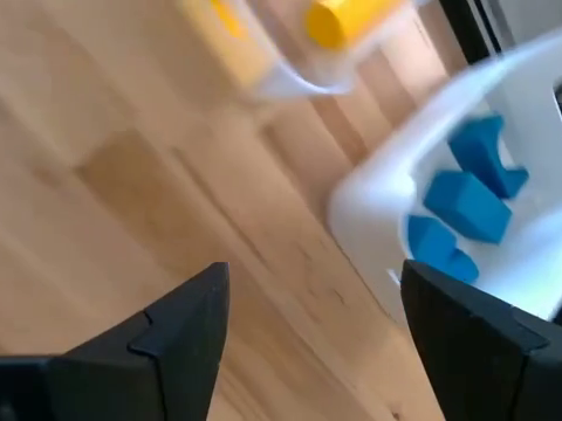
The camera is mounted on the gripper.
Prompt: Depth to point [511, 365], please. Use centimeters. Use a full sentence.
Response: The range from the camera to point [511, 365] is 6.2 cm.

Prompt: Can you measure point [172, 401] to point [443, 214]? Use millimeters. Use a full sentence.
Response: The 3D distance between point [172, 401] and point [443, 214] comes to 253 mm.

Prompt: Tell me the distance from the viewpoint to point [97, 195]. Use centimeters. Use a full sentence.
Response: The estimated depth of point [97, 195] from the camera is 19.3 cm.

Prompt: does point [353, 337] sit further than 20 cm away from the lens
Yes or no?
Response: yes

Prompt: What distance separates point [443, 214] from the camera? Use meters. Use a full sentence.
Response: Point [443, 214] has a depth from the camera of 0.276 m.

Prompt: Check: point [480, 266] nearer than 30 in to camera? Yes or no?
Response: yes

